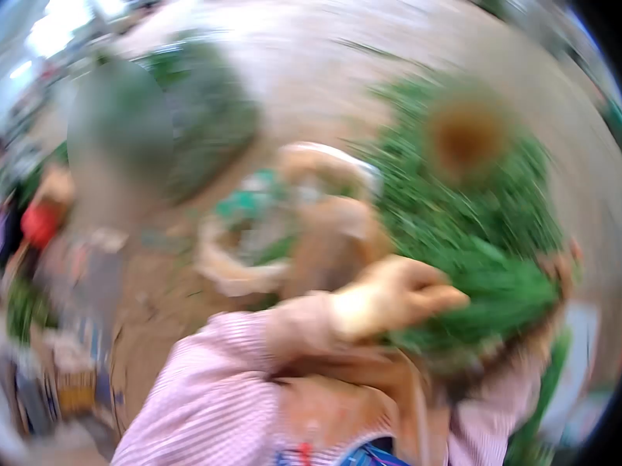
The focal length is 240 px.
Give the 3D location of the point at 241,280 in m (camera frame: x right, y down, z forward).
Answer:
(-0.187, 0.129, 0.618)

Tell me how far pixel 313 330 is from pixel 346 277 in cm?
11.8

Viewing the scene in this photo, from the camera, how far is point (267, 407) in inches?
6.84

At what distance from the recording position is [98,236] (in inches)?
34.51

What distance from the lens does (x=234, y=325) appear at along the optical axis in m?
0.276

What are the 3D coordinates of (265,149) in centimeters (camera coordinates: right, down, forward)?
(-17.6, -33.3, 89.4)

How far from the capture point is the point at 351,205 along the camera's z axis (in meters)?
0.362

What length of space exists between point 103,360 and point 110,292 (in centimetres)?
37.7

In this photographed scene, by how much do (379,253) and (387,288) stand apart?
0.325ft

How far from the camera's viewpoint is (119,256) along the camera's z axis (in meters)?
0.831

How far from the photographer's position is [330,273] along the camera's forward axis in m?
0.356

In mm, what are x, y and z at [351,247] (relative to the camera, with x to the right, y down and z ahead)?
(58, 21, 333)

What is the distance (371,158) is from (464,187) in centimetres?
35.0

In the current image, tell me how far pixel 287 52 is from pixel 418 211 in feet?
3.769

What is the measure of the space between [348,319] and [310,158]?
2.235ft

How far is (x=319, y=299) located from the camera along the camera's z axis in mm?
262

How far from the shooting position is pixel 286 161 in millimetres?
839

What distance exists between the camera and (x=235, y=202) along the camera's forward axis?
0.781 meters
